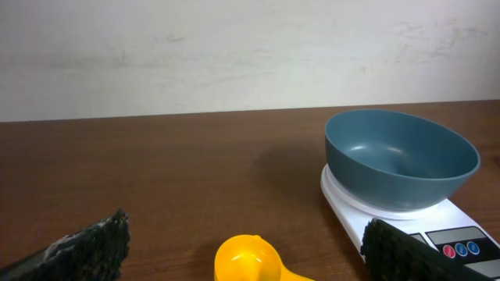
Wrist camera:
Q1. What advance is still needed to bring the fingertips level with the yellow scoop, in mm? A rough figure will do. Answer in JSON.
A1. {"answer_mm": 105}

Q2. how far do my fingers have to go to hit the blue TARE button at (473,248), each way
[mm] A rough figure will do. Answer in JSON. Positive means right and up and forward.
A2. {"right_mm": 240, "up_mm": -151, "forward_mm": 122}

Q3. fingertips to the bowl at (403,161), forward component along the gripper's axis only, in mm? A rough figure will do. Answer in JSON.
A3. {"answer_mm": 247}

